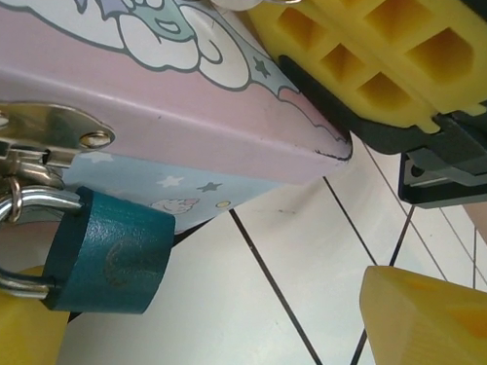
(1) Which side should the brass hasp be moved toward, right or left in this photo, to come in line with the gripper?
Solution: right
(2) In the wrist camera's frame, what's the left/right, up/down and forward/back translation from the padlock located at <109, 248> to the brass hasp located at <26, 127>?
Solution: left: 0.3 in; up: 1.0 in; back: 0.7 in
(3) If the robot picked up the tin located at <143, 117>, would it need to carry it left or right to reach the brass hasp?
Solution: left
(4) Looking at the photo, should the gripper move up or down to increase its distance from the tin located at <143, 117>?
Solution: down
